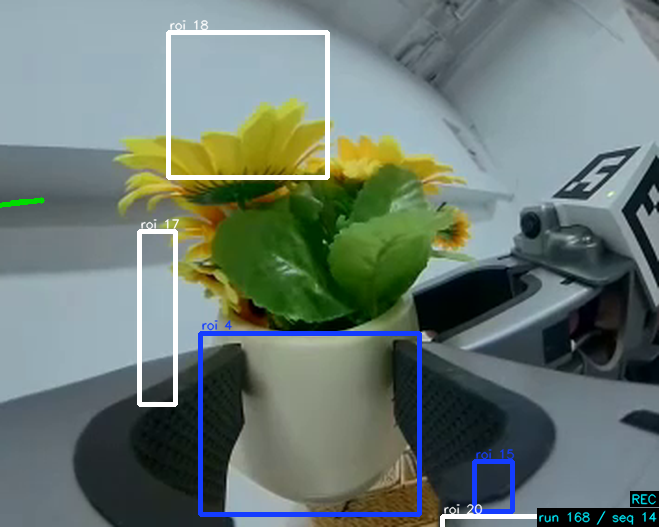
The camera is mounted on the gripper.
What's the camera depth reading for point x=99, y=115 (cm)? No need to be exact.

35 cm

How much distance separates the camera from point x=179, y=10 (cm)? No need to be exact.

60 cm

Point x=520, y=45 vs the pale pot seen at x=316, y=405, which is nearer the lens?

the pale pot seen at x=316, y=405

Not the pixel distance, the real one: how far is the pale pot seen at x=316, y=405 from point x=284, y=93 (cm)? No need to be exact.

85 cm

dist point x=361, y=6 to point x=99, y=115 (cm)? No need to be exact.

213 cm

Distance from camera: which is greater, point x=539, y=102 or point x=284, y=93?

point x=539, y=102

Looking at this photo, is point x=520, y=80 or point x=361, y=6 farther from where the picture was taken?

point x=520, y=80

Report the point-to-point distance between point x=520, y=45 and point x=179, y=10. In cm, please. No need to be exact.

306 cm

